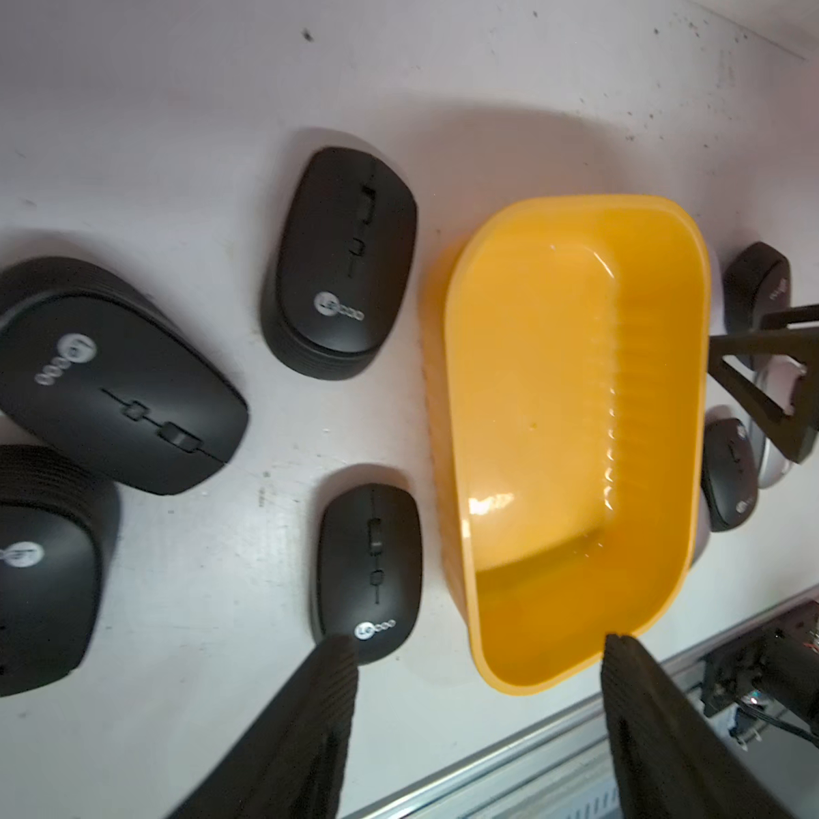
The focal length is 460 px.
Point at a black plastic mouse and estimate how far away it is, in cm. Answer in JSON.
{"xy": [730, 490], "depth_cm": 37.2}
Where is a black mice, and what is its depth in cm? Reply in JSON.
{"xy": [80, 360], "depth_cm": 16.2}
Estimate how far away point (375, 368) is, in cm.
24.4
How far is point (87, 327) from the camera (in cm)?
16.2
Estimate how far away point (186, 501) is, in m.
0.215
